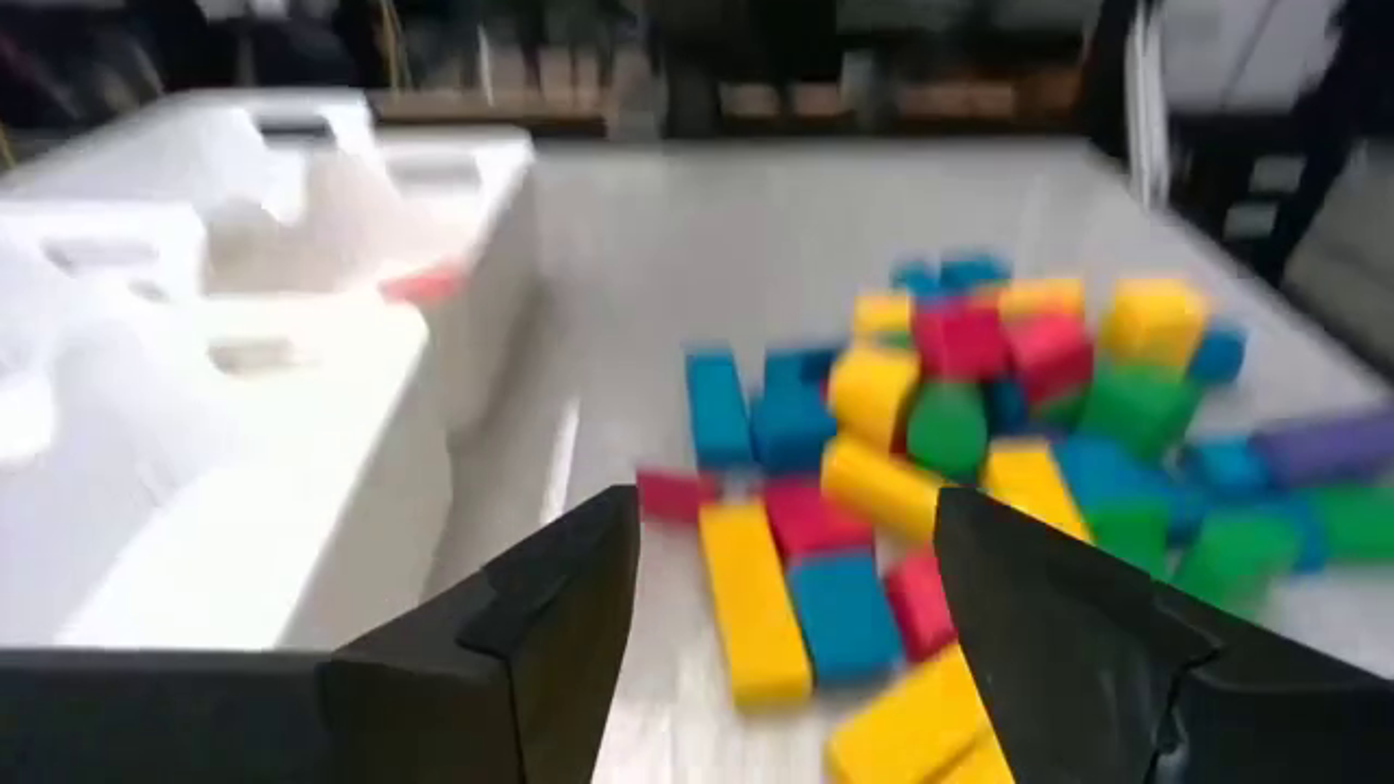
Input: Once the picture is given a quarter turn to the right, is the green rounded block located at (x=946, y=427) positioned higher or lower than the purple block located at (x=1334, y=447)?
Output: Higher
Input: Suppose this photo were printed on window glass so it reads correctly from indoors. Seen from indoors, is the green rounded block located at (x=946, y=427) to the left or right of the purple block located at (x=1334, y=447)?
Output: Left
Input: Suppose the image is rotated 180 degrees. Which of the purple block located at (x=1334, y=447) or the long yellow block located at (x=763, y=641) would end up nearer the bottom edge?
Output: The purple block
